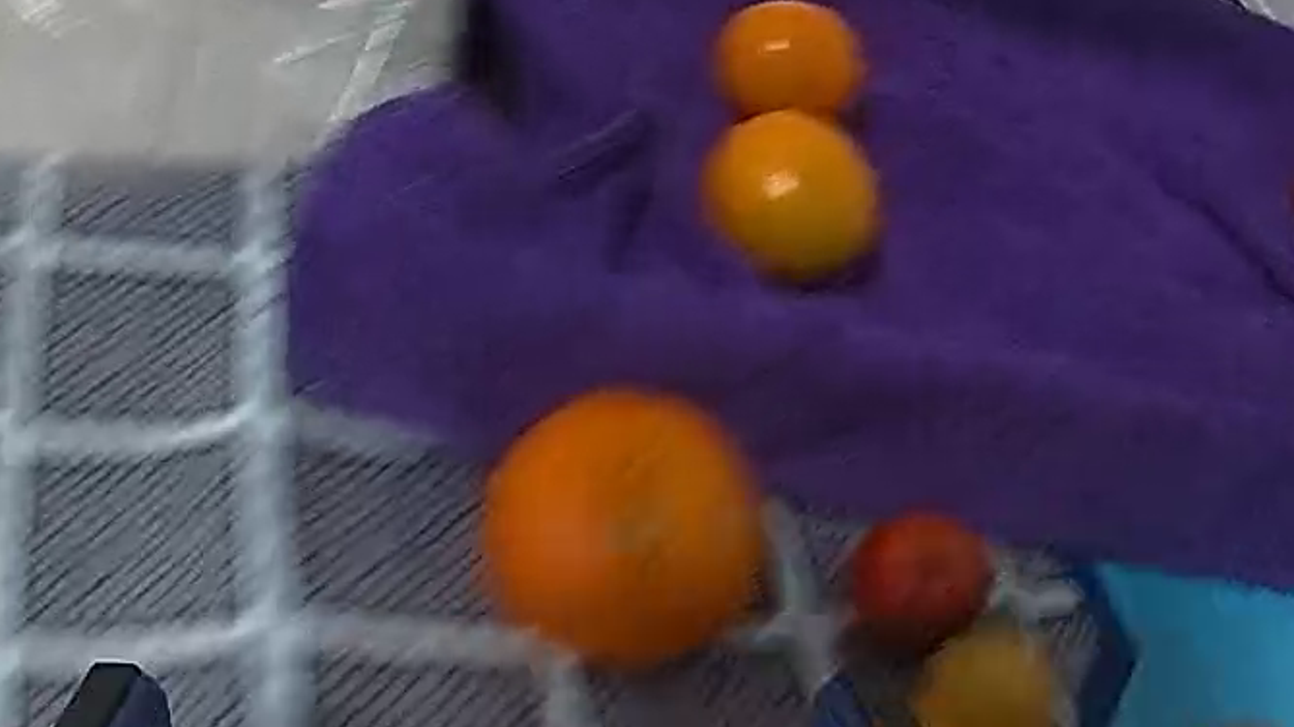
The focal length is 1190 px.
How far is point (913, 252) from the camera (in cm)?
24.7
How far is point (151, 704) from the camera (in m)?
0.105
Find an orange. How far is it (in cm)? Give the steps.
Location: (625, 507)
Edge pixels: (482, 527), (761, 527)
Span in the image = 761 - 482 = 279 px
Actual span ~ 4.0 cm
Distance from the camera = focal length * actual span / span in the image = 1190 * 4.0 / 279 = 17.1 cm
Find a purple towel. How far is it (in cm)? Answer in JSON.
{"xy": [1173, 316], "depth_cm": 25.1}
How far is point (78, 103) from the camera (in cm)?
24.1
